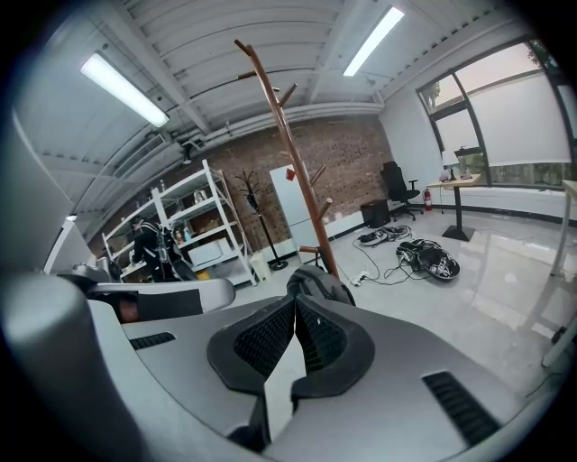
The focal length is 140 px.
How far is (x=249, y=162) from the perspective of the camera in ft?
7.256

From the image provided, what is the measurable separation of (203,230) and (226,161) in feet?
4.283

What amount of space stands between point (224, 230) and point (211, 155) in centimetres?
139.5

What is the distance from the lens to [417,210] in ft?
7.390

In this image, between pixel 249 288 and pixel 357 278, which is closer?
pixel 357 278

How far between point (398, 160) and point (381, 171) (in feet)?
2.733

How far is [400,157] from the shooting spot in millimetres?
2513

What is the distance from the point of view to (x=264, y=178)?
7.575 ft

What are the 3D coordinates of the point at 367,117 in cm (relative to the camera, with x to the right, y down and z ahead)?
(165.6, -265.3, 243.4)

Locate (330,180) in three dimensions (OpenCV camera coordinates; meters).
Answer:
(0.656, -0.989, 2.511)

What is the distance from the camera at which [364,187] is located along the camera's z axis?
2.648 meters

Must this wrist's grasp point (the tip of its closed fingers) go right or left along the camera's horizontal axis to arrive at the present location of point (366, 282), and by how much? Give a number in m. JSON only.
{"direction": "right", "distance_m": 0.710}

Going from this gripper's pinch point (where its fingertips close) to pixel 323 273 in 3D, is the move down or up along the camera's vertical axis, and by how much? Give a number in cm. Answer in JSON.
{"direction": "down", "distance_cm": 8.4}

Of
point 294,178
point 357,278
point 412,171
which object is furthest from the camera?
point 412,171

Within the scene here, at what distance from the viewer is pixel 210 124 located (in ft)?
5.914

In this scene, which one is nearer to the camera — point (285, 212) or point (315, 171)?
point (285, 212)

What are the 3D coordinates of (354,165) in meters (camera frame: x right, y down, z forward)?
(1.205, -1.357, 2.547)

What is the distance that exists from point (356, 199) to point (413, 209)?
51.16 inches

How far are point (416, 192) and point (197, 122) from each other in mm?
3842

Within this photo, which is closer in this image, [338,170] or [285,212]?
[285,212]

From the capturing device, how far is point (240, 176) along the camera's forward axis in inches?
87.39

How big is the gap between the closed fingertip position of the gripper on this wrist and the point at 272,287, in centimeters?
182.6

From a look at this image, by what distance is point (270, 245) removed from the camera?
2.268 metres

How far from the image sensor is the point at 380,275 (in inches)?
49.00

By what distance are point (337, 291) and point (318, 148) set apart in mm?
2707

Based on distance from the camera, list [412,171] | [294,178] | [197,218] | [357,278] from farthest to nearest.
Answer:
[412,171]
[197,218]
[294,178]
[357,278]

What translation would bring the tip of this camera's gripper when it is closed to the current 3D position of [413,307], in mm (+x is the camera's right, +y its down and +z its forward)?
(880, 517, 647)
